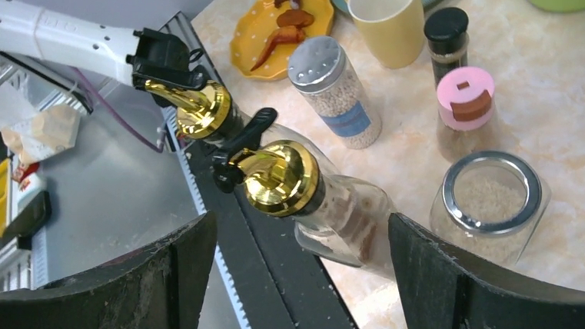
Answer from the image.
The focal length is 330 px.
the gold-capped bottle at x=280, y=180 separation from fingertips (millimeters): 22
